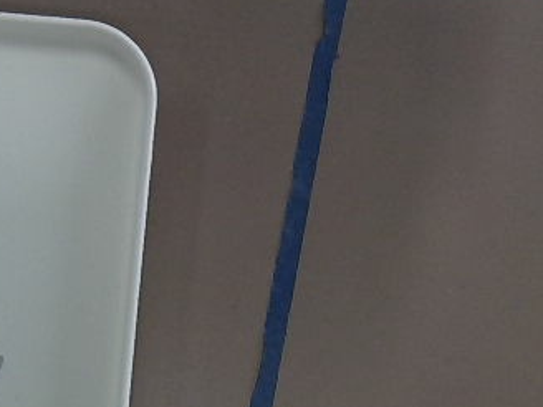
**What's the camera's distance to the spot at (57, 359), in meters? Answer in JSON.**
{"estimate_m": 0.339}

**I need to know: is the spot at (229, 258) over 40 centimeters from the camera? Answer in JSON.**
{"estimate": false}

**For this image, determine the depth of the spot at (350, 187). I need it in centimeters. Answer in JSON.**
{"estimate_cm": 34.9}

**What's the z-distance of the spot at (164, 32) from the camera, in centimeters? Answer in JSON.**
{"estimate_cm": 34.1}

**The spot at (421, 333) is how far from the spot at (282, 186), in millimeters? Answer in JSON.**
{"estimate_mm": 92}

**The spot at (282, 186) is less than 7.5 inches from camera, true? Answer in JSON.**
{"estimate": false}

